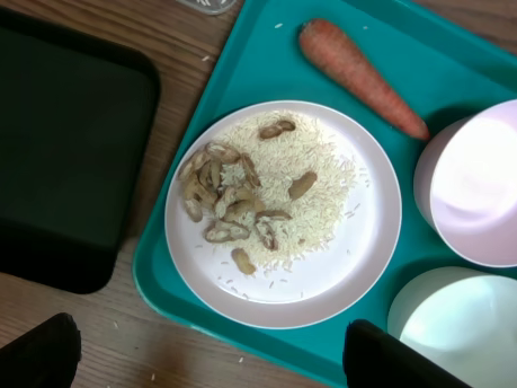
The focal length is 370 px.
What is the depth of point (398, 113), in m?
0.272
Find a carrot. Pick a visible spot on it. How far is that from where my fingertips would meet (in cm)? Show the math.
Where the fingertips would meet: at (209, 333), depth ≈ 9.5 cm
Carrot: at (330, 50), depth ≈ 25.5 cm
Forward = object depth - fingertip depth = 25.5 - 9.5 = 16.0 cm
Right of the fingertips ≈ 8.3 cm
Down from the fingertips ≈ -14.1 cm
Distance = √(forward² + right² + down²) = √(16.0² + 8.3² + (-14.1)²) = 22.9 cm
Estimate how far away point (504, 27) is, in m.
0.279
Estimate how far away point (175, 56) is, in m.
0.284
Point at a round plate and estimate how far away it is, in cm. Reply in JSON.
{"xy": [283, 299], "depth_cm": 32.1}
